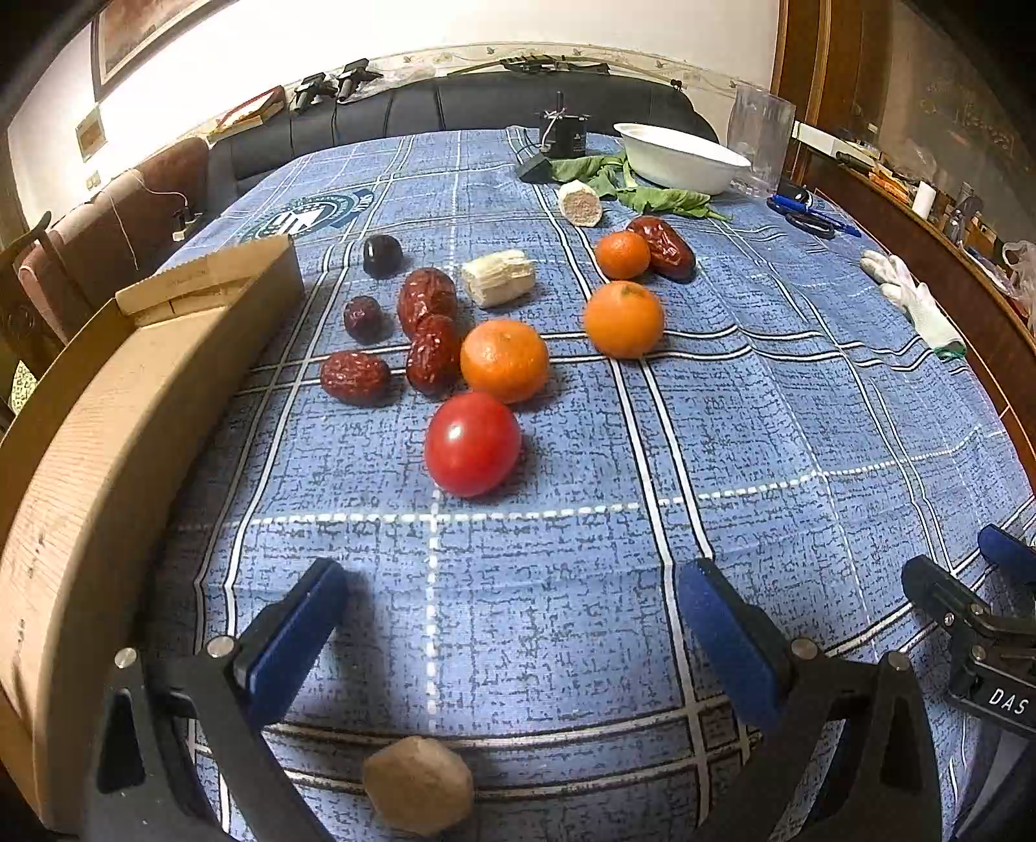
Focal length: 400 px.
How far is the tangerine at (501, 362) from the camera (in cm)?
14.4
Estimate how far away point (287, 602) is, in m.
0.080
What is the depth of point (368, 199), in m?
0.300
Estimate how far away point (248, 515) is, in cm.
12.1
